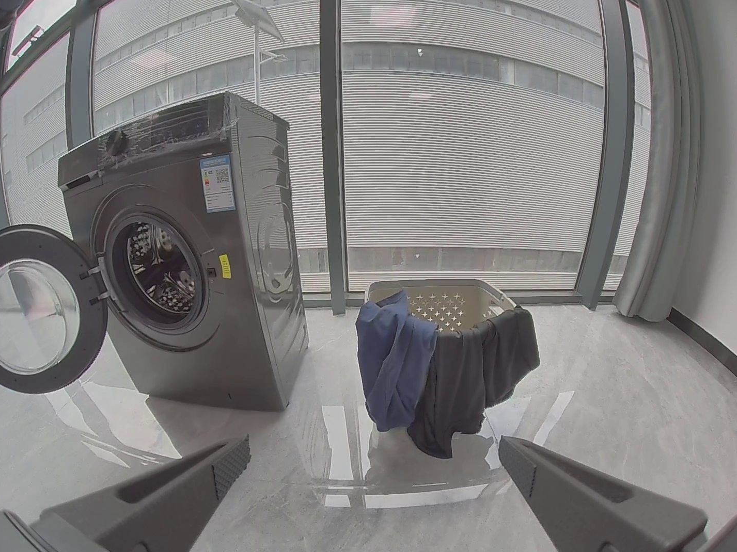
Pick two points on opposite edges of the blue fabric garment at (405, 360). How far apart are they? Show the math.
Physical size ≈ 16.0 cm
Endpoints: (358, 362), (431, 359)
Apparent size = sqrt((431 - 358)^2 + (362 - 359)^2) = 73 px
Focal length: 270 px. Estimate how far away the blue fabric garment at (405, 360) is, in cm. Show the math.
Depth = focal length * physical size / apparent size = 270 * 16.0 / 73 = 59.2 cm
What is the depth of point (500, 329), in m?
0.58
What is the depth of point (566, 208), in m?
1.25
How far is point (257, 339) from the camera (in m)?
0.64
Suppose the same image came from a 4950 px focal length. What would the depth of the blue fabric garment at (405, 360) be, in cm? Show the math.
Depth = focal length * physical size / apparent size = 4950 * 16.0 / 73 = 1084.9 cm
